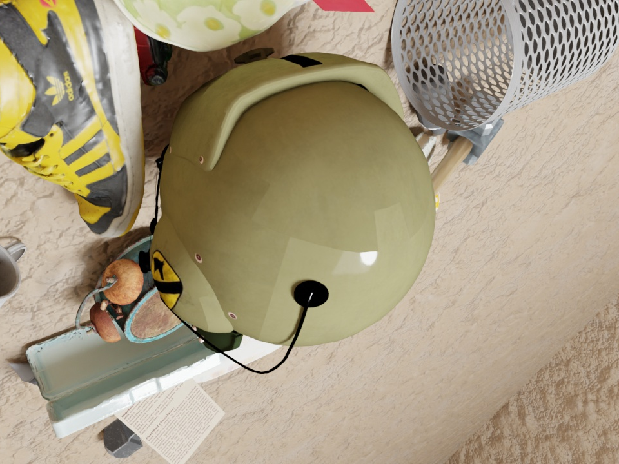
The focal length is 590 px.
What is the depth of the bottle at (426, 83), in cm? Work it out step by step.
Edges: (423, 58), (440, 134)
Actual size ≈ 9.4 cm
Size in the image = √((440 − 423)² + (134 − 58)²) = 78 px
Distance from the camera = focal length × actual size ÷ size in the image = 590 × 9.4 ÷ 78 = 71.1 cm
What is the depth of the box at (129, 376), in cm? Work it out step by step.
Edges: (51, 425), (217, 354)
Actual size ≈ 20.8 cm
Size in the image = √((217 − 51)² + (425 − 354)²) = 181 px
Distance from the camera = focal length × actual size ÷ size in the image = 590 × 20.8 ÷ 181 = 67.8 cm
